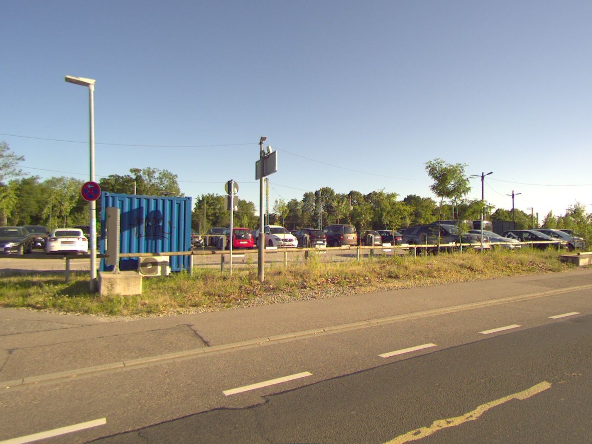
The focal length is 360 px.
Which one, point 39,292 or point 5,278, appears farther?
point 5,278

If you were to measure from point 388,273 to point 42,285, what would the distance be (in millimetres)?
8977

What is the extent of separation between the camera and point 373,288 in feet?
30.8

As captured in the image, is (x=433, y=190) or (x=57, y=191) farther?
(x=57, y=191)

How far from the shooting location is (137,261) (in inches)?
397

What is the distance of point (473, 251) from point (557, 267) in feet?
11.4

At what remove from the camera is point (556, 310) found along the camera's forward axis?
7.01 meters

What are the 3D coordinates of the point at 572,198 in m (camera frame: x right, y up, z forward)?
(17.18, 1.38, 22.20)

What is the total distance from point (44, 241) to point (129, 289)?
14.0 meters

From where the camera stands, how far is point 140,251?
34.5 ft

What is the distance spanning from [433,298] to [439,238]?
11576 millimetres

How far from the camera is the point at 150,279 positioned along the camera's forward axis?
9.55 metres

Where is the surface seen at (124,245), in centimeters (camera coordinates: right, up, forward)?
(-484, -63, 1042)

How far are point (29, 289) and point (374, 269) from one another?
29.0ft

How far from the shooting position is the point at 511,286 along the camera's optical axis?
9.75 m

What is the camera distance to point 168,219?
36.0 ft

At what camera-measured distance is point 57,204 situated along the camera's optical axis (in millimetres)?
21887

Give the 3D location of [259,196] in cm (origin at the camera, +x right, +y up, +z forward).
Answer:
(-95, 65, 960)

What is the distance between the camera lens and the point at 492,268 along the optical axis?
13064 mm

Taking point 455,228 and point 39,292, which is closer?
point 39,292

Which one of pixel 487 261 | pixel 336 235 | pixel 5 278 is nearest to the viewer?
pixel 5 278

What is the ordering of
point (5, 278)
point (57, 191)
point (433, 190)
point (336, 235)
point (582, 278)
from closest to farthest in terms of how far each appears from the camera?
1. point (5, 278)
2. point (582, 278)
3. point (433, 190)
4. point (57, 191)
5. point (336, 235)

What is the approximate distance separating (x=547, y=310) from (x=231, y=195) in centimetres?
808
